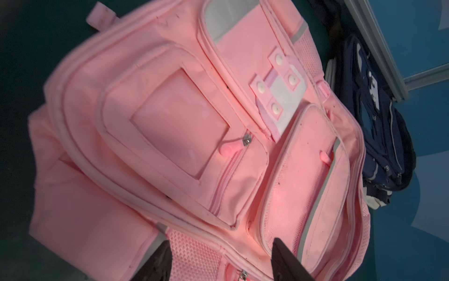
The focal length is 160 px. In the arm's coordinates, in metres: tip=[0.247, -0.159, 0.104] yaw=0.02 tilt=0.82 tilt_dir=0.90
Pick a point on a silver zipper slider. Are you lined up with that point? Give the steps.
Silver zipper slider: at (247, 141)
Where the gripper would land if lowered vertically: (192, 215)
Offset right in the picture ~ 0.059 m
Offset up in the picture ~ 0.063 m
Picture right, in the arm's axes = (cos(yaw), sin(yaw)) = (cos(0.02), sin(0.02)) = (1.000, 0.020)
Picture up, in the arm's axes = (-sin(yaw), cos(yaw)) = (-0.020, 1.000)
Move = offset right * picture right + offset up * picture up = 0.059 * (1.000, 0.020) + 0.063 * (-0.020, 1.000) = (0.058, 0.064) m
New position = tip + move = (0.247, -0.159) + (0.058, 0.064) = (0.305, -0.095) m
Distance to move = sqrt(0.058**2 + 0.064**2) = 0.086 m
Lined up (within 0.02 m)? 0.086 >= 0.02, so no
